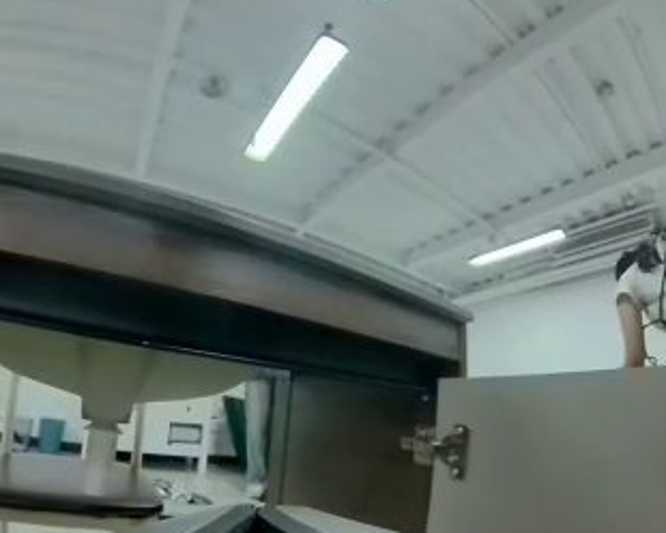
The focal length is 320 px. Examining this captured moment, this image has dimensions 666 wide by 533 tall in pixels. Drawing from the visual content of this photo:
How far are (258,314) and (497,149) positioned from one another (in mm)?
3227

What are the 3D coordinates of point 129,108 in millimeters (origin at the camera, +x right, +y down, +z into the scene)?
(-1577, -1418, 2330)

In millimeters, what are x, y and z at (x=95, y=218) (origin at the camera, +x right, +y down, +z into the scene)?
(-155, -41, 183)

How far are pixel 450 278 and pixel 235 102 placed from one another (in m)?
3.95

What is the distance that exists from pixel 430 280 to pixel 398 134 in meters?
2.82

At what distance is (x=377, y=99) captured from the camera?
2522 millimetres

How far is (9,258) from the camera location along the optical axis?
0.469 feet

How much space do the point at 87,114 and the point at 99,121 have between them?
0.418 feet

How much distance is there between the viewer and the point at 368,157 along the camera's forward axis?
3075 millimetres

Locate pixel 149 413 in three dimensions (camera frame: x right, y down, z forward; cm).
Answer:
(-132.9, 105.8, 193.6)

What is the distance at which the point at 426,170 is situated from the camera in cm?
320.7

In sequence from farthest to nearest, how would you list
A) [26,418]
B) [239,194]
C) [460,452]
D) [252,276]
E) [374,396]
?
[239,194]
[26,418]
[374,396]
[460,452]
[252,276]

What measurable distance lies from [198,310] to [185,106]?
2795 mm

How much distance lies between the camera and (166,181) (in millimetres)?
3026

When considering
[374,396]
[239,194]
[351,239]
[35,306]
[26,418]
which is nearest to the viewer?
[35,306]

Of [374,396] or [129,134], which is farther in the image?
[129,134]

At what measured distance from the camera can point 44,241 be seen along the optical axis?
157 millimetres

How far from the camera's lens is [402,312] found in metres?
0.34

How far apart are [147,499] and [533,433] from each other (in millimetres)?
584

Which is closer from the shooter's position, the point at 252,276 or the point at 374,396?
the point at 252,276

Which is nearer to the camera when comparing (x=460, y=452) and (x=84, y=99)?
(x=460, y=452)

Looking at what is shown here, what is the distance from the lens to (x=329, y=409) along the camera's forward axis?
0.55m

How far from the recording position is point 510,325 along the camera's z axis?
15.100ft
